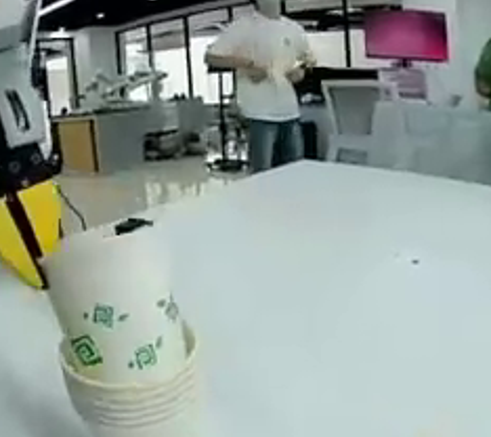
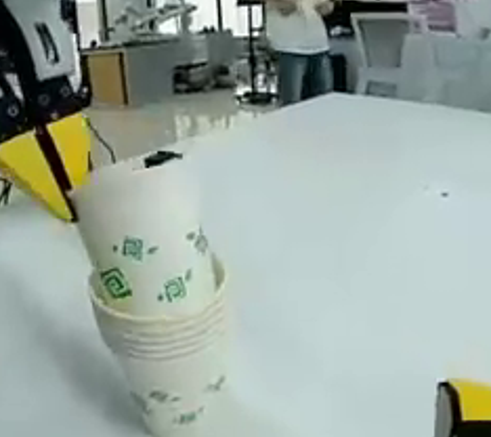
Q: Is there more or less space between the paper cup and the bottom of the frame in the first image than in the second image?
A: less
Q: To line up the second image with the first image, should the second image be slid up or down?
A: down
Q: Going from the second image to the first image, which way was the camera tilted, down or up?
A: up
